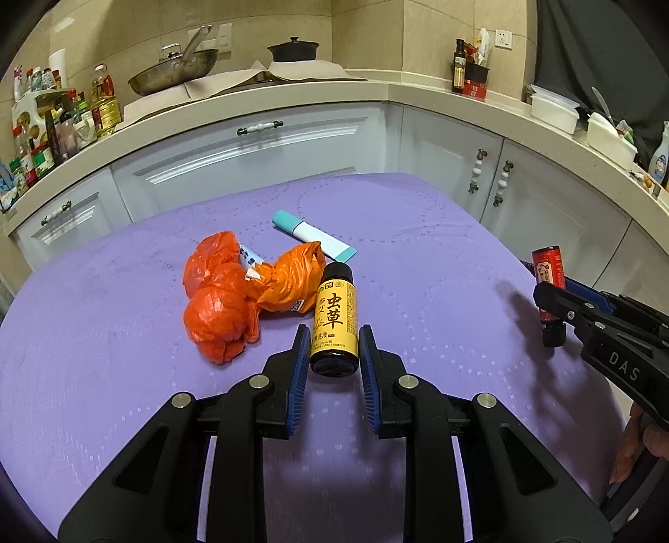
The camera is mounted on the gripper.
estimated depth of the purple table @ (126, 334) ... 15.8cm
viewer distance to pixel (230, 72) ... 50.5cm
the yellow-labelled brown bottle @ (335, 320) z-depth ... 12.6cm
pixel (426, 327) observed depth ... 16.7cm
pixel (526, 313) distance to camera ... 17.1cm
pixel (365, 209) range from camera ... 28.1cm
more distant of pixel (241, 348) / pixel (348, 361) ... pixel (241, 348)
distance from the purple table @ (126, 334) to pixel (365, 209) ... 27.1cm
